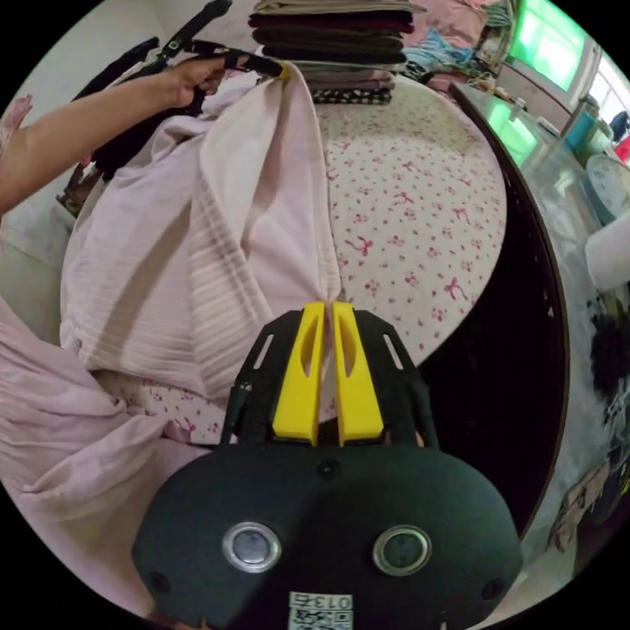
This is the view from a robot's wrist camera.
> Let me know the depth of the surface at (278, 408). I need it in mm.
67 millimeters
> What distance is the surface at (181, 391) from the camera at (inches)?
9.3 inches
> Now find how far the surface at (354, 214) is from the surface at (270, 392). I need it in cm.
26.3 centimeters
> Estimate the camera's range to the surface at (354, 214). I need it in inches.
10.4 inches
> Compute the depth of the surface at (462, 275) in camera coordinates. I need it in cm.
22.7 centimeters
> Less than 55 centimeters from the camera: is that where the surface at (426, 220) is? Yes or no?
yes
